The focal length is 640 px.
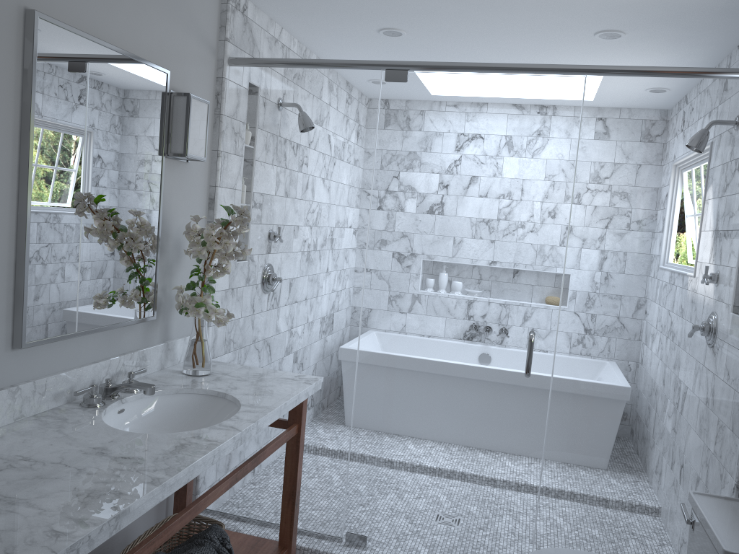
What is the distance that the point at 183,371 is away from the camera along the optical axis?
2611mm

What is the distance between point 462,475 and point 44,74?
14.0ft

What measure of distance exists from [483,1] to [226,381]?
6.37ft

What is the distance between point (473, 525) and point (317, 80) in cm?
495

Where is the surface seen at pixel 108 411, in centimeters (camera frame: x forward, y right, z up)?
(213, -87, -45)

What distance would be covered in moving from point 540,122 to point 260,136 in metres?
3.24

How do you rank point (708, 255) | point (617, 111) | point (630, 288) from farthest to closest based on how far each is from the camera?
point (617, 111) > point (630, 288) > point (708, 255)

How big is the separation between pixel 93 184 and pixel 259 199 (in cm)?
407

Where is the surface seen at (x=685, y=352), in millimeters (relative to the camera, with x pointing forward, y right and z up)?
(5338, 2639, -629)

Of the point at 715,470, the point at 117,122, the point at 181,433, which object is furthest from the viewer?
the point at 715,470

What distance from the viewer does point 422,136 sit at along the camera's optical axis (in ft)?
24.9

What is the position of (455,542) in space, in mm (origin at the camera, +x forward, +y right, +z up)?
(4438, 593, -1839)

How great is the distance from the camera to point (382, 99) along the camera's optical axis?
26.0 ft

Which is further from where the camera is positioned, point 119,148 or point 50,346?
point 119,148

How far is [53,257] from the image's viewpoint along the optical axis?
6.49 feet

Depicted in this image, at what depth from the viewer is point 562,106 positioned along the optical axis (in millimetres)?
7428

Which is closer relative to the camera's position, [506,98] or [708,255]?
[708,255]

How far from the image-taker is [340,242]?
6.92 meters

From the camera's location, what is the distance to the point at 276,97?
22.1 feet

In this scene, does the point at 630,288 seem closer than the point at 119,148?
No

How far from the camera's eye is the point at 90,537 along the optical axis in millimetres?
1322

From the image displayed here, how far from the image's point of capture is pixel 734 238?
5304 millimetres

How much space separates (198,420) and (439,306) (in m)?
4.56
